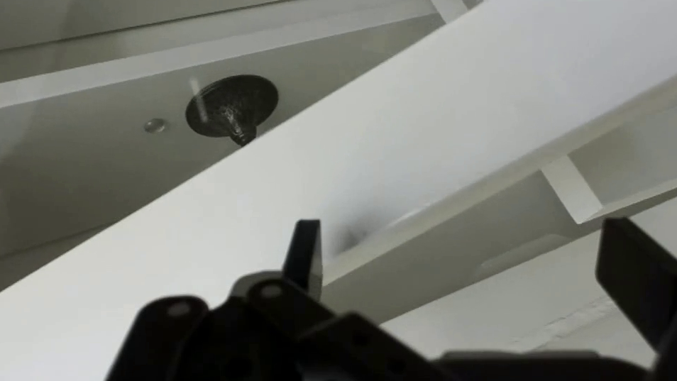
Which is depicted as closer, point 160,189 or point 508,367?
point 508,367

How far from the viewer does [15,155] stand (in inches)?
19.63

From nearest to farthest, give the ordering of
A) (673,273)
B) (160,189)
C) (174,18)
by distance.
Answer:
(673,273), (160,189), (174,18)

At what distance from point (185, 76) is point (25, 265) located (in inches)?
14.16

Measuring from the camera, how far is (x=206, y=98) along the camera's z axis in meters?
0.519

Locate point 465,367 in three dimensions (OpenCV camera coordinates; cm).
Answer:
(2.3, 3.1, 9.3)

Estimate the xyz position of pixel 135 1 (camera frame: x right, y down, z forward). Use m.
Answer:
(-0.302, -0.284, 0.784)

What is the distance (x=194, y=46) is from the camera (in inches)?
19.23

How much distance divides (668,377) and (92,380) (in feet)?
0.599

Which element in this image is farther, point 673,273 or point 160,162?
point 160,162

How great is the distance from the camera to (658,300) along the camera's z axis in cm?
12.6

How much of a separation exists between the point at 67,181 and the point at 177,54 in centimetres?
19.7

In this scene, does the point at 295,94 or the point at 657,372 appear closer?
the point at 657,372

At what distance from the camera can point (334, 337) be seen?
93 millimetres

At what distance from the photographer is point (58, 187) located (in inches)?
22.38

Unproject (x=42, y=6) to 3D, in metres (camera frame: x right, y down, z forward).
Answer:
(-0.410, -0.257, 0.737)

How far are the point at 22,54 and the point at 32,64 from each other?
0.026 meters

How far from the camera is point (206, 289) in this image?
0.604ft

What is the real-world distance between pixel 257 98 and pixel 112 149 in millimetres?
156

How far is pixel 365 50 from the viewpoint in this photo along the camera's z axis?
55.7 centimetres

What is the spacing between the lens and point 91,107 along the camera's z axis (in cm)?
47.7

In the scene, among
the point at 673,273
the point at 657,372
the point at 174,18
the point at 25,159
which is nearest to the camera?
the point at 657,372

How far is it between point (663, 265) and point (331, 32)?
44.0cm
